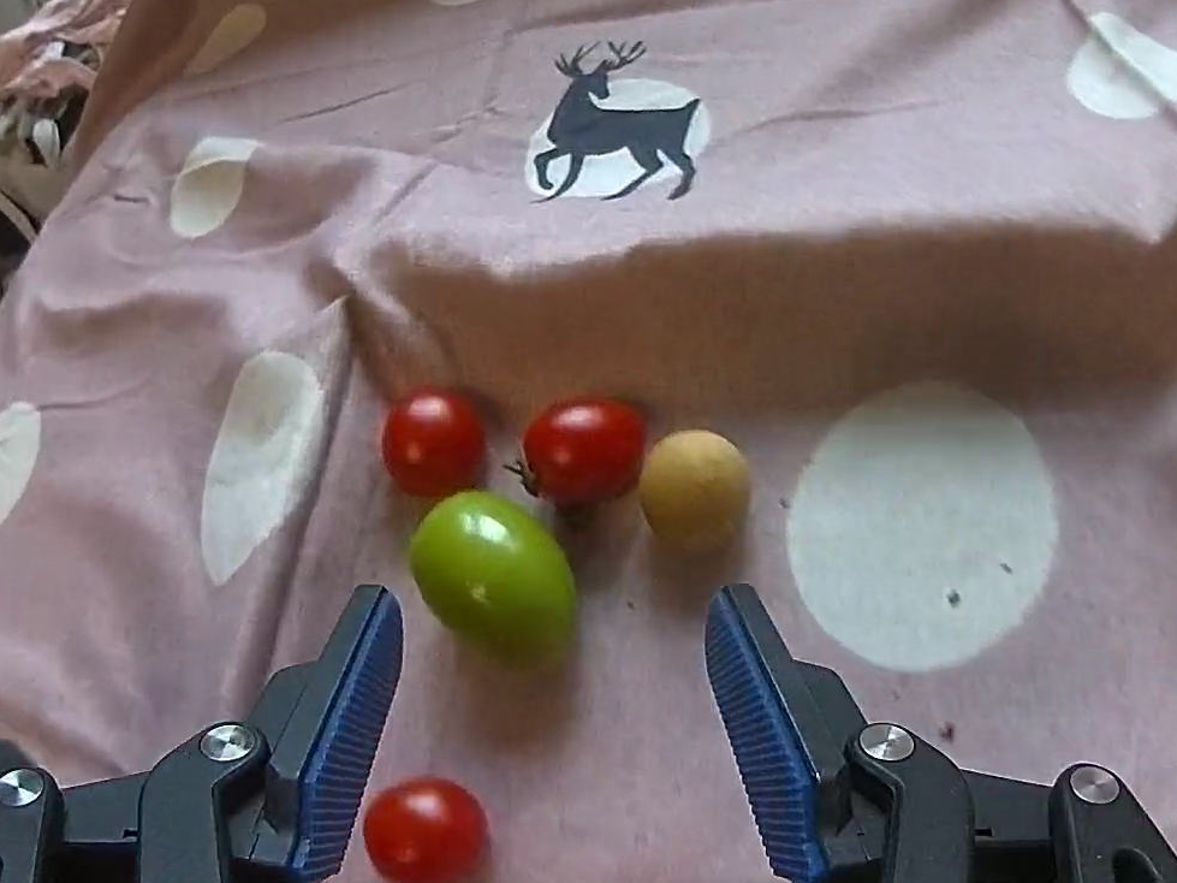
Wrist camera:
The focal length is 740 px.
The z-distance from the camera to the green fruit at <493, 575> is 0.16 m.
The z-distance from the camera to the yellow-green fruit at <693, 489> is 0.16 m.
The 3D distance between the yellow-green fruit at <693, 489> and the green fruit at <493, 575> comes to 0.05 m.
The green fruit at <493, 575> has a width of 0.04 m.
